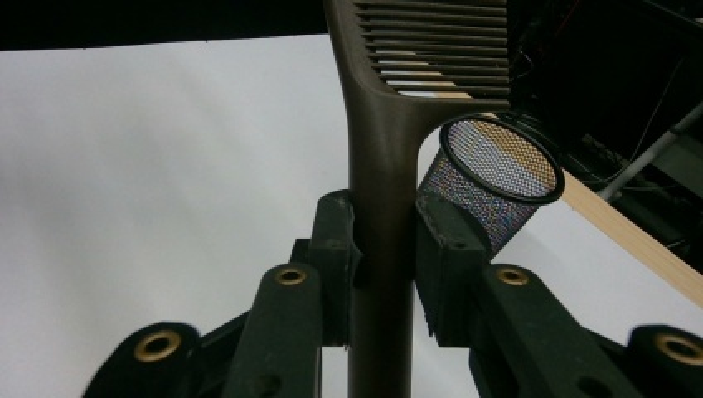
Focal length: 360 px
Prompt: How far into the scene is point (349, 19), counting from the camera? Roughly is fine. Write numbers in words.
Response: eight centimetres

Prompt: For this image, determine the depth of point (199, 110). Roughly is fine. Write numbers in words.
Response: thirty-five centimetres

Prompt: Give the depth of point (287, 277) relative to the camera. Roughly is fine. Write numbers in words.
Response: seven centimetres

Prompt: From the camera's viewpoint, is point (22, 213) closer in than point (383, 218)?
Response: no

